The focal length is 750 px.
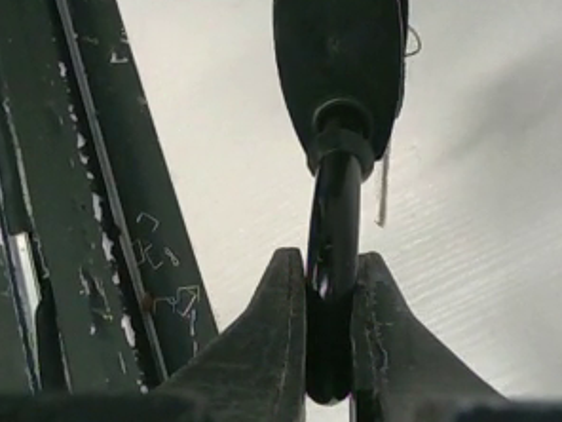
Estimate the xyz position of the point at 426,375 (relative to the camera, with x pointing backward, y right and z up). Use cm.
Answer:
(-8.5, 1.7, -1.9)

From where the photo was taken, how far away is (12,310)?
16.04 inches

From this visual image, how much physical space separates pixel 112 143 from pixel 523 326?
0.246m

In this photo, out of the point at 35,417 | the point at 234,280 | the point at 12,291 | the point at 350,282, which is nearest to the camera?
the point at 35,417

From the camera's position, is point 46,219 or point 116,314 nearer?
point 116,314

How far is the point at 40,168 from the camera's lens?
42.7 centimetres

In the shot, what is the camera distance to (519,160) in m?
0.308

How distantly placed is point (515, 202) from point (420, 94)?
68 mm

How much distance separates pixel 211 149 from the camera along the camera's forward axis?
38.0cm

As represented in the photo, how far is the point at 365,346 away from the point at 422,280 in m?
0.227

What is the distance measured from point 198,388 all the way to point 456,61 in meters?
0.279

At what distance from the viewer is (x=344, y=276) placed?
12.3cm

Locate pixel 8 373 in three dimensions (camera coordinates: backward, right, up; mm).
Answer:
(-398, -140, -84)

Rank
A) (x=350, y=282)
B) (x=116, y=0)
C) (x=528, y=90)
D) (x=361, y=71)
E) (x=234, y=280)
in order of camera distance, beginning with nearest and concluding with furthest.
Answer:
(x=350, y=282)
(x=361, y=71)
(x=528, y=90)
(x=234, y=280)
(x=116, y=0)

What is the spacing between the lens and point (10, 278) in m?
0.412

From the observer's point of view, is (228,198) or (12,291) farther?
(12,291)

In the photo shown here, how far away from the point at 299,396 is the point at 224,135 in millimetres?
306

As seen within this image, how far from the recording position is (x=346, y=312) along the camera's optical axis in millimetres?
112

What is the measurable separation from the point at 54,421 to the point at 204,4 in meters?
0.389

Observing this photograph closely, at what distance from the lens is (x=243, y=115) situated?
37.6 centimetres

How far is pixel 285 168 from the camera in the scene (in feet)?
1.177

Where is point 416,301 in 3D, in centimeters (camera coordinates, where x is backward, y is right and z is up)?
(-31.5, 5.8, -3.8)

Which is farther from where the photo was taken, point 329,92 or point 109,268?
point 109,268
